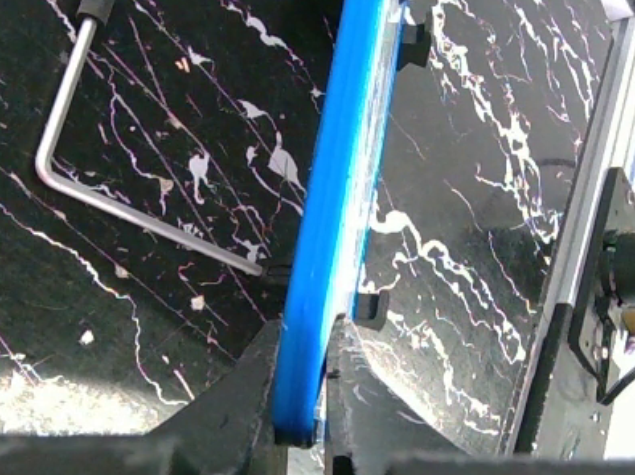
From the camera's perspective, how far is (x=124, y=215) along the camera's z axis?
0.232m

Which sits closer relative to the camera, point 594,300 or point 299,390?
point 299,390

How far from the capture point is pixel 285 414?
0.354 ft

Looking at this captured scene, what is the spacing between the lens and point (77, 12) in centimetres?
22.2

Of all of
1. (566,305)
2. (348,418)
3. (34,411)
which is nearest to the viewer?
(348,418)

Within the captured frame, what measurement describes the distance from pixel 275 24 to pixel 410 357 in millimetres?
192

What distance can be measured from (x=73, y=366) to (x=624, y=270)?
469 mm

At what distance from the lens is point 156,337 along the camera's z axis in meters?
0.240

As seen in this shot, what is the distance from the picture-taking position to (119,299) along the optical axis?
230 mm

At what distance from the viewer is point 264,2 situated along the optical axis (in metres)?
0.294

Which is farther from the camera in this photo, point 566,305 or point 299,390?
point 566,305

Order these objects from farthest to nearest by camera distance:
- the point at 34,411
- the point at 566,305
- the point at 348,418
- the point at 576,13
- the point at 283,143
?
the point at 576,13
the point at 566,305
the point at 283,143
the point at 34,411
the point at 348,418

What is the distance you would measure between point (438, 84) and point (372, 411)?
13.17 inches

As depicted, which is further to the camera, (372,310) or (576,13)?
(576,13)

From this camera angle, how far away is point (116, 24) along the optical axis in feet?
0.783

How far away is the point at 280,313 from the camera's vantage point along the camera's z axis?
287mm

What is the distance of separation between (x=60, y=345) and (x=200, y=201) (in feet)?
0.265

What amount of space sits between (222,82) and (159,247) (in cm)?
8.0

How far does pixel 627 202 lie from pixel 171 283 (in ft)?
1.614

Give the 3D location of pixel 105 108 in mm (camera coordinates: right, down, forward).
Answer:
(-79, -48, 233)

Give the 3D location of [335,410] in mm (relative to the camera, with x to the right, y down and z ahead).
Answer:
(3, 27, 97)

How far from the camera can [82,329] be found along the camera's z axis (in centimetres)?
21.9

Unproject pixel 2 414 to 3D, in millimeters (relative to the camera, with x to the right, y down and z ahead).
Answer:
(-102, 57, 198)
